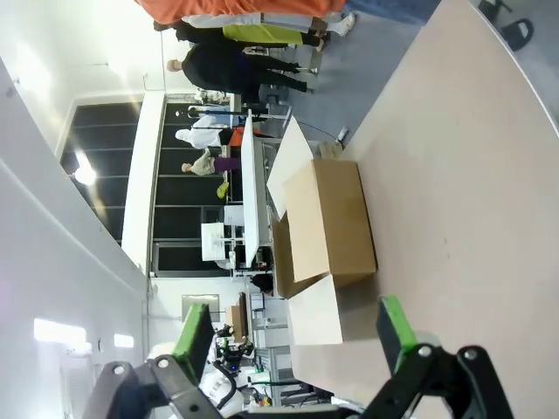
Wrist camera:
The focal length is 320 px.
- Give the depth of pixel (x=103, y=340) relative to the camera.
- approx. 133.2 inches
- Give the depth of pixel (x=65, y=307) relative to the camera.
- approx. 99.8 inches
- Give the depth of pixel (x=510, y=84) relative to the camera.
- approx. 10.9 inches
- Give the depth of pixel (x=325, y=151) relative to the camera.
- approx. 99.0 inches
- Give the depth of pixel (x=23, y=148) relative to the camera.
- approx. 75.1 inches
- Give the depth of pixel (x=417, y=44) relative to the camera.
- approx. 17.4 inches
